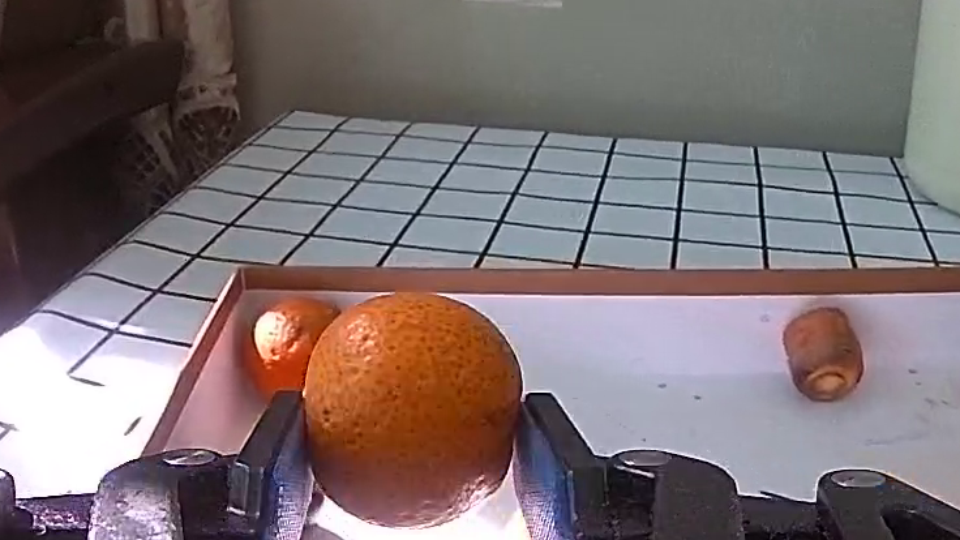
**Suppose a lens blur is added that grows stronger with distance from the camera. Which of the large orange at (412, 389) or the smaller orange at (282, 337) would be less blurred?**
the large orange

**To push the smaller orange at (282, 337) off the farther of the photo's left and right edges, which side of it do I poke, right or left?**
left

